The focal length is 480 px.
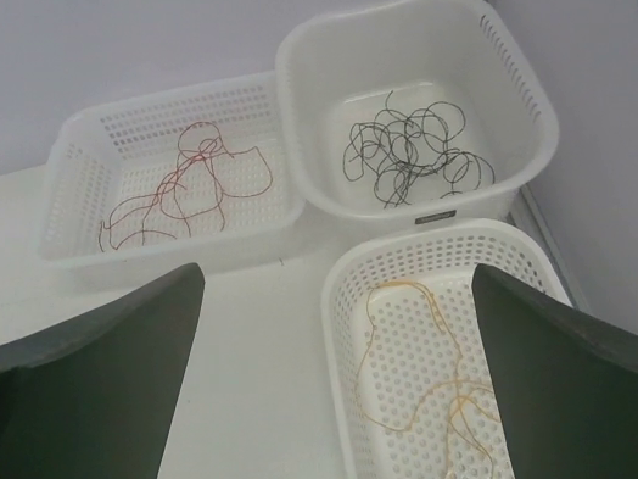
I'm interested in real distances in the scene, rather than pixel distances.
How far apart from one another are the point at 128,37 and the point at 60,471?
0.67m

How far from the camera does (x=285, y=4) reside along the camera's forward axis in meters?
0.63

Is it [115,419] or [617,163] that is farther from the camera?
[617,163]

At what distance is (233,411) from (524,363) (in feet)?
1.61

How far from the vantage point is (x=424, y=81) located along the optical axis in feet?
2.44

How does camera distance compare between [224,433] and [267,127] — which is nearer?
[224,433]

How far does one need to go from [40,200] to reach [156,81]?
0.23 meters

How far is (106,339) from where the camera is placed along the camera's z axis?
91mm

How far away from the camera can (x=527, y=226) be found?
0.61 meters

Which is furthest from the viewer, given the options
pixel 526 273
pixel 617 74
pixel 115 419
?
pixel 526 273

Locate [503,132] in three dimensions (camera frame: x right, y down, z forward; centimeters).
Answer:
(24.1, -14.0, 59.9)

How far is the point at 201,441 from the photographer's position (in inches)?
20.98

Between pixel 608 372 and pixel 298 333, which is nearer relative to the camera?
pixel 608 372

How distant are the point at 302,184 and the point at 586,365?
43.9 centimetres

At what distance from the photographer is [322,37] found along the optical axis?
661mm

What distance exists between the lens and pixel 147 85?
0.70m

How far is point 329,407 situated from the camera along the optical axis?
0.53m

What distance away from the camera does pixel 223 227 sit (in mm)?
670

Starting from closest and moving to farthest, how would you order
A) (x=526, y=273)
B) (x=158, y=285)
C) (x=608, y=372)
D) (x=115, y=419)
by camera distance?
(x=608, y=372), (x=115, y=419), (x=158, y=285), (x=526, y=273)

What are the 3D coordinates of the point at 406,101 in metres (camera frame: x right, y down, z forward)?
(0.140, -0.222, 0.744)

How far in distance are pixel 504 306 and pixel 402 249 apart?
41.4cm

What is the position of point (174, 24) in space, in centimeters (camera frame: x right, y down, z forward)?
(-19.4, -28.9, 62.8)

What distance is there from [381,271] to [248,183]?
0.863 feet
